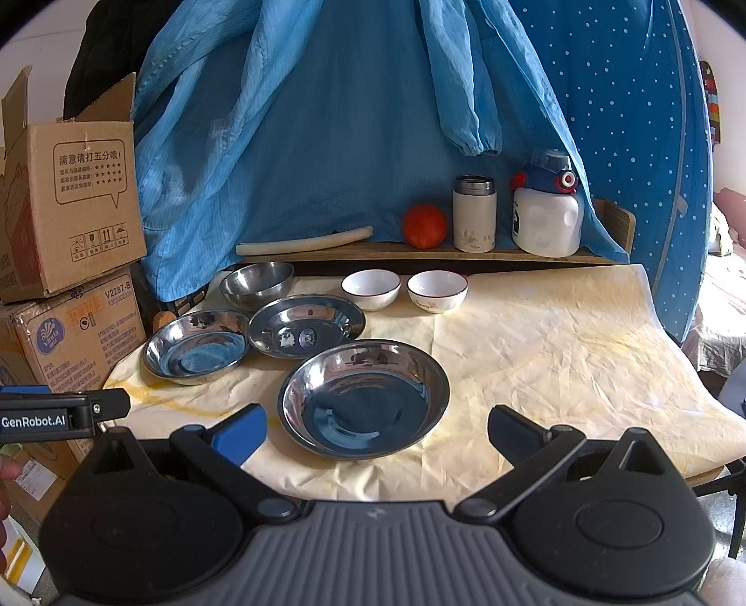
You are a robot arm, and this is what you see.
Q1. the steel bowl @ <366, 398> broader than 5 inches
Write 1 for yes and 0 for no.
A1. 1

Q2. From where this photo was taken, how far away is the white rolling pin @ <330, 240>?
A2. 21.6 inches

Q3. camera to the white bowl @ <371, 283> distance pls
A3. 21.3 inches

